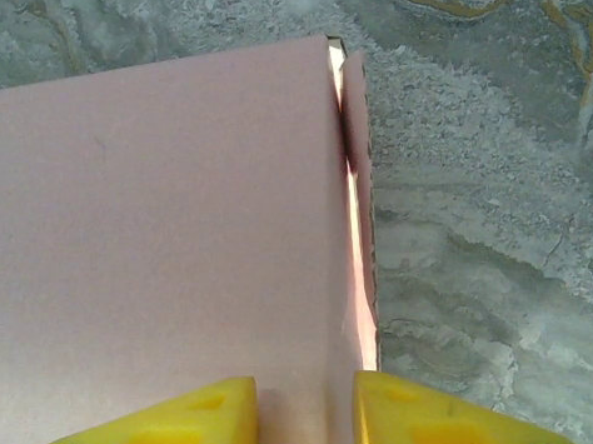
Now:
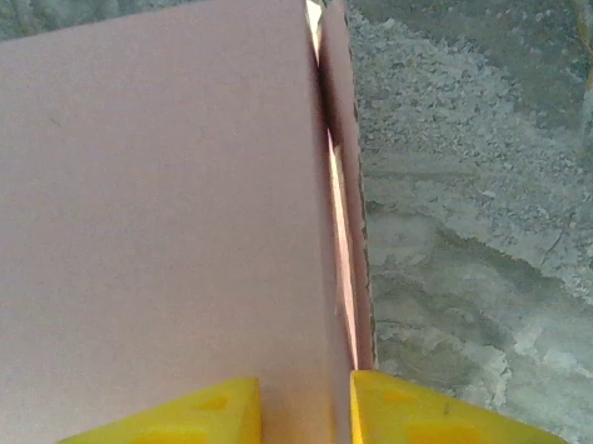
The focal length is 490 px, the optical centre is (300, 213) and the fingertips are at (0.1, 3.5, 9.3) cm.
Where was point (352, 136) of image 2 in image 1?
[366, 168]
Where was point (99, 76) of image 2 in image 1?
[142, 108]
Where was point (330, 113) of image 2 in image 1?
[349, 149]
